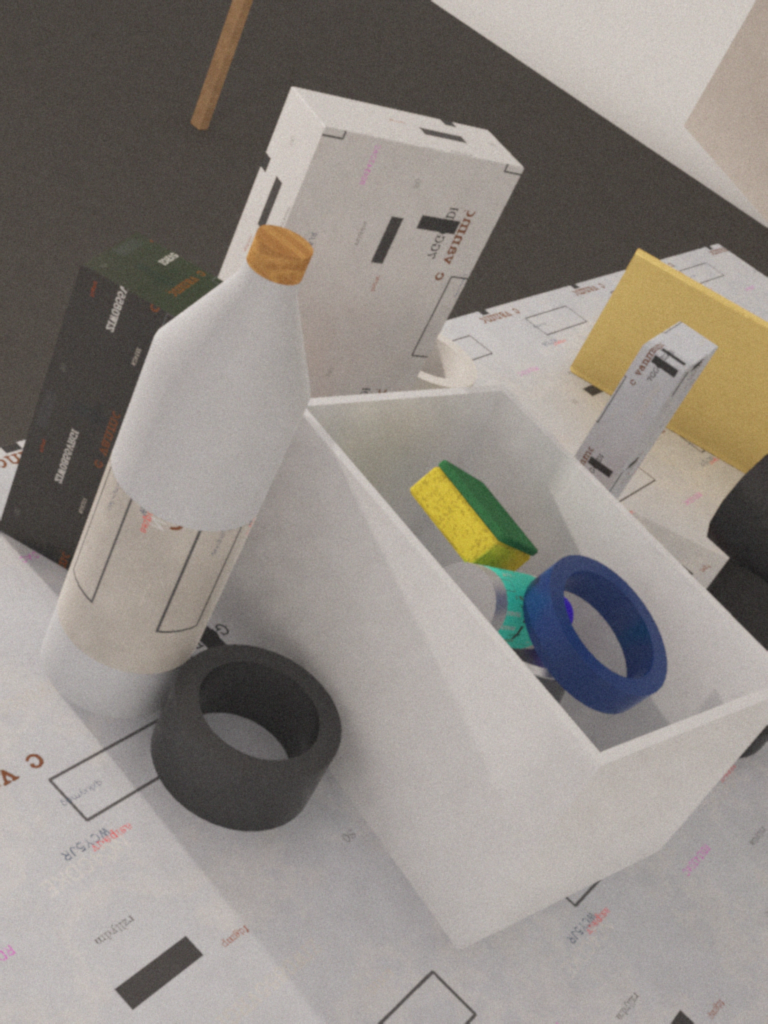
> Camera distance of the spot at pixel 682,342? Tell me briefly.
Roughly 109.4 centimeters.
> Camera distance of the box at pixel 643,405? Tell me briefly.
Roughly 107.5 centimeters.
> Camera distance of the bottle at pixel 183,485? Tell me briefly.
Roughly 67.9 centimeters.
> Camera distance of the spot at pixel 497,769? Tell me briefly.
Roughly 71.3 centimeters.
> Camera distance of the spot at pixel 446,534? Tell me briefly.
Roughly 80.7 centimeters.
> Camera distance of the spot at pixel 677,432? Tell me briefly.
Roughly 140.6 centimeters.
